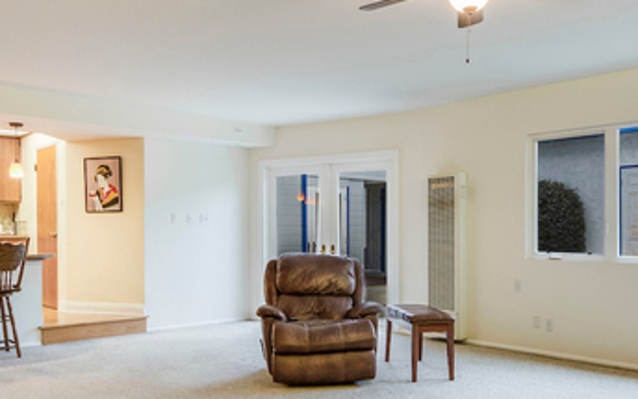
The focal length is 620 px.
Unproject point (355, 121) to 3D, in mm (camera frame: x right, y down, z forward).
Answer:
(423, -900, 7302)

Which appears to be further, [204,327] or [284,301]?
[204,327]

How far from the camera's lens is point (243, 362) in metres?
5.24

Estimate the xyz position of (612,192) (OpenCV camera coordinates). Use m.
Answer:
(2.53, -0.06, 5.33)

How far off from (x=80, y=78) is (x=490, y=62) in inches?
137

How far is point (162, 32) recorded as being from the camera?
419 cm

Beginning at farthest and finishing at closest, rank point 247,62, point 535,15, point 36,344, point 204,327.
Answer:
point 204,327, point 36,344, point 247,62, point 535,15

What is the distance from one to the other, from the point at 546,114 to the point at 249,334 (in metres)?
3.75

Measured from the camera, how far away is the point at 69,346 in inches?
236

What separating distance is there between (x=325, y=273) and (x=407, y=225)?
2004mm

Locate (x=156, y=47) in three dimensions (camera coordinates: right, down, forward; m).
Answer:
(-1.17, -1.09, 4.54)

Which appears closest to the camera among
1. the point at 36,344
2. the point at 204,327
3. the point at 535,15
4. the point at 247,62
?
the point at 535,15

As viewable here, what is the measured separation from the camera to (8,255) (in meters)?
5.34

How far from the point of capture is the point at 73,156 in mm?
7474

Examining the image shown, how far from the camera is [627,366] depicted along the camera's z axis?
5045mm

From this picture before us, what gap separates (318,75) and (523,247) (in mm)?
2517

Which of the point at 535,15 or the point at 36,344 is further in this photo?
the point at 36,344

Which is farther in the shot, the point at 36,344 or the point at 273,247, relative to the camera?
the point at 273,247

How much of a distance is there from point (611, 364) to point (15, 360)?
16.9 feet

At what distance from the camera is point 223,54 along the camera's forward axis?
4.73m

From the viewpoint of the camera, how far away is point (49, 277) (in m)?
7.81

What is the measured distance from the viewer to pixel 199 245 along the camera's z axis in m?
7.55

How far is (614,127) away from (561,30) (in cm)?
158
